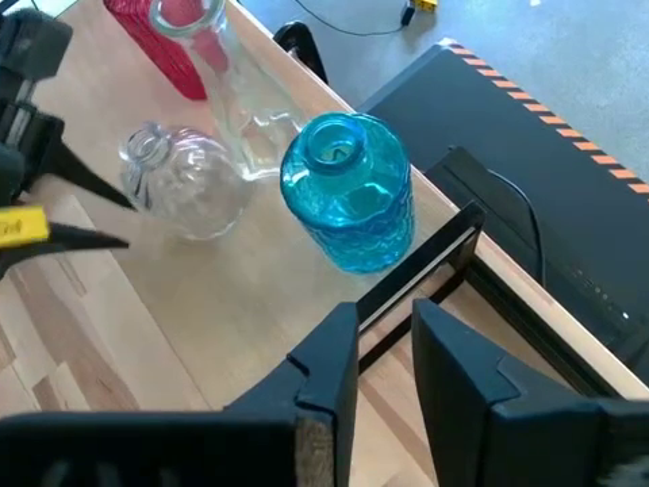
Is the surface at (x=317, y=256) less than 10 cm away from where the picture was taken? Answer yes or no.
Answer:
no
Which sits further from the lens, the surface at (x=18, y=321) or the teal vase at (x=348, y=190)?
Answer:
the surface at (x=18, y=321)
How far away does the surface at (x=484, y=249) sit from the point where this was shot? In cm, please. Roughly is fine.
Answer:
39 cm
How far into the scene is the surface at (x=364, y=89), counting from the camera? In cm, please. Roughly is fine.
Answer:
149 cm
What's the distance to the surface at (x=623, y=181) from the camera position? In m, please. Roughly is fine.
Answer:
1.18 m
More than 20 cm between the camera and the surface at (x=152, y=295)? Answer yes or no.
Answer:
yes
